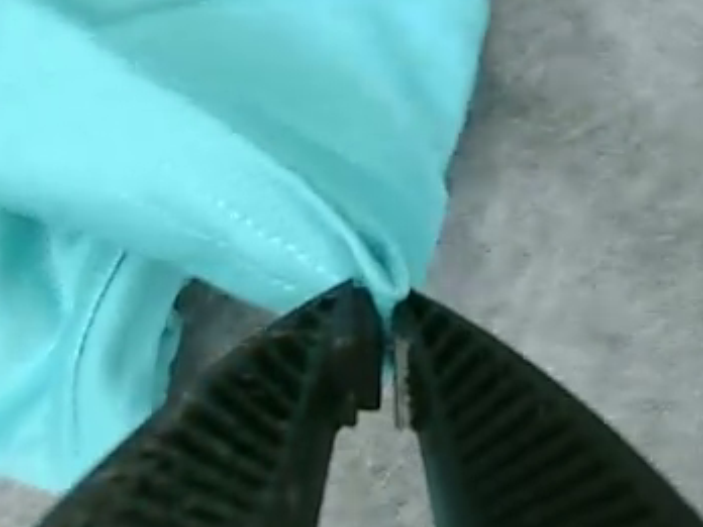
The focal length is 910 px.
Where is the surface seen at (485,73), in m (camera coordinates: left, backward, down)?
(-0.031, -0.209, -0.044)

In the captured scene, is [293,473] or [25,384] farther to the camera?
[25,384]

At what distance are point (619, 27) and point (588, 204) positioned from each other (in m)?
0.043

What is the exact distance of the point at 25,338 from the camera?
191mm

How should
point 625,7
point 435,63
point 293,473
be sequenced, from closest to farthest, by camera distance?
point 293,473 < point 435,63 < point 625,7

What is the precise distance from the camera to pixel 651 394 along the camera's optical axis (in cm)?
23.6

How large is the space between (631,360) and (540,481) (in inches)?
5.80

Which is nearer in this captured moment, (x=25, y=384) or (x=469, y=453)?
(x=469, y=453)

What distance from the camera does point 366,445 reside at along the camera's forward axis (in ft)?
0.777

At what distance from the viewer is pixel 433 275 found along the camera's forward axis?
0.735 feet

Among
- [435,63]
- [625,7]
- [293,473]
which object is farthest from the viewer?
[625,7]

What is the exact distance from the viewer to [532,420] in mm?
103

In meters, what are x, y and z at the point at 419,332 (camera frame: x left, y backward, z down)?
(-0.009, -0.124, 0.009)

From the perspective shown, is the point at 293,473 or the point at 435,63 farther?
the point at 435,63

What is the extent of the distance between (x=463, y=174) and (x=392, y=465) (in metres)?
0.077

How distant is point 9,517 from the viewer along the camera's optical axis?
0.238 m

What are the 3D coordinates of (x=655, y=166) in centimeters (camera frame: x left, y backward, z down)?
(-7.4, -21.8, -2.3)

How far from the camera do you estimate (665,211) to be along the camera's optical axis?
0.221 meters

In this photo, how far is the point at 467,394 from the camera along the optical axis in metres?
0.110

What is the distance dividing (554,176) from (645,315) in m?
0.045

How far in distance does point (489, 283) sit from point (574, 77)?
0.178ft

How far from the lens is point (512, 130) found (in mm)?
213

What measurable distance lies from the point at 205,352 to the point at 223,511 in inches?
5.11
